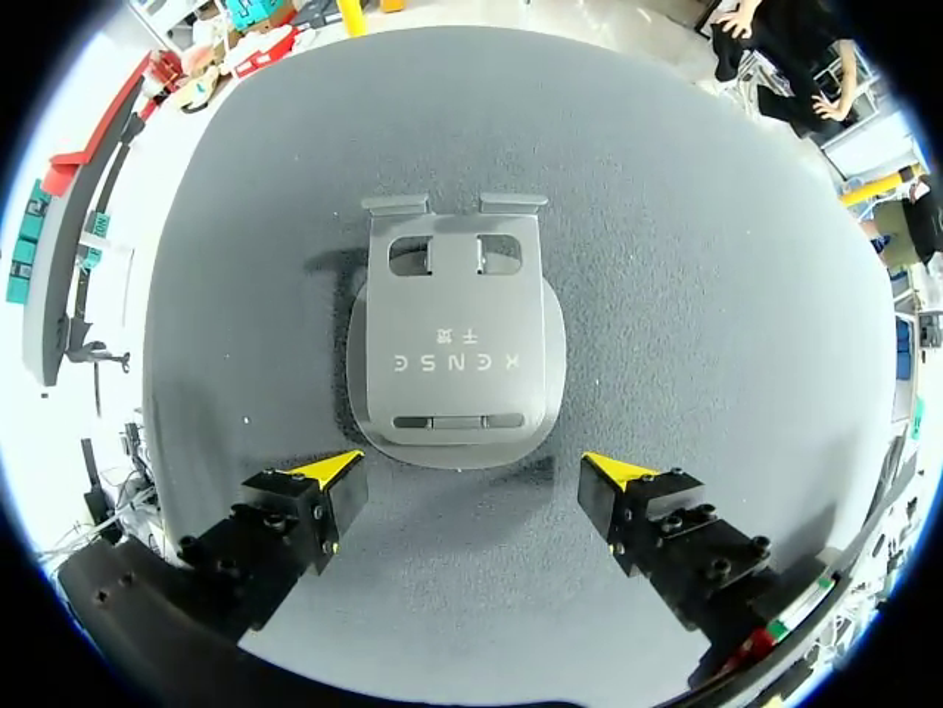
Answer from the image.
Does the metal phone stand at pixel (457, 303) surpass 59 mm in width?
Yes
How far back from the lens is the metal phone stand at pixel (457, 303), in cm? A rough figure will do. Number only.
10
